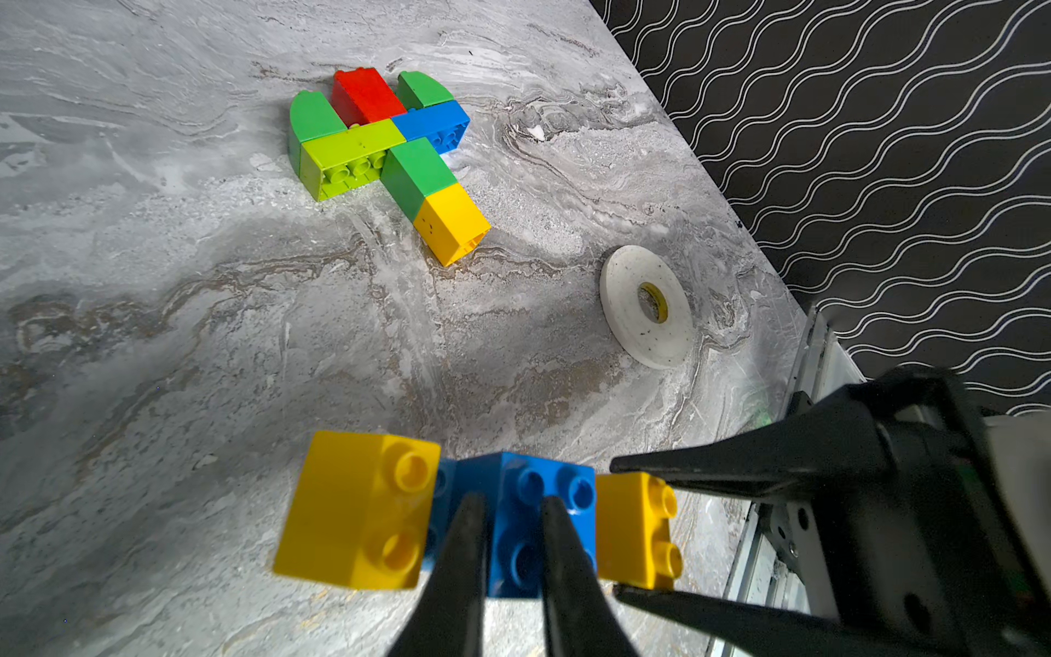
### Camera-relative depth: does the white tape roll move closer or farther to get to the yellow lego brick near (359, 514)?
closer

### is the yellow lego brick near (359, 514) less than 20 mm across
Nope

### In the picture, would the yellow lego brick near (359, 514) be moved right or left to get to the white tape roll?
right

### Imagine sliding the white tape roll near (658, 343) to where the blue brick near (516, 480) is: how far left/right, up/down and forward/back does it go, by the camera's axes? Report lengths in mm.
left 135, down 13, back 253

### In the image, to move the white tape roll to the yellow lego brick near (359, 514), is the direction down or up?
down

